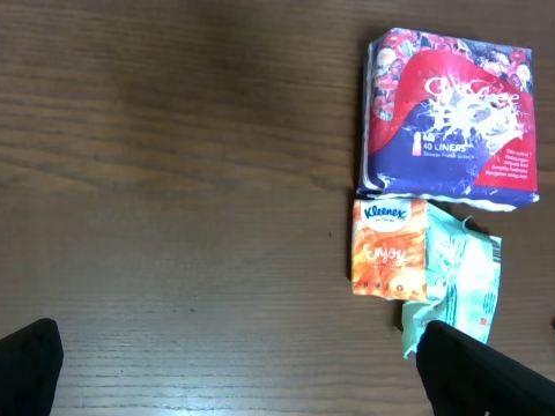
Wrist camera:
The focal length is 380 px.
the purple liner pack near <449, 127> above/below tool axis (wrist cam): up by 8mm
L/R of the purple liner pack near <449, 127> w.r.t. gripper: right
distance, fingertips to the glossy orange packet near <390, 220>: 219mm
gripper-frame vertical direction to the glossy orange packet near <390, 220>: down
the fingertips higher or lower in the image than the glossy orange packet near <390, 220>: lower
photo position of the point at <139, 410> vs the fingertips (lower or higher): lower
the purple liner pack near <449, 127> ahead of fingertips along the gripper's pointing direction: 192mm
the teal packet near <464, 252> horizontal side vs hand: right
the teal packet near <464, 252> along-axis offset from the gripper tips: 171mm
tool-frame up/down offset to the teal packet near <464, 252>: down by 83mm
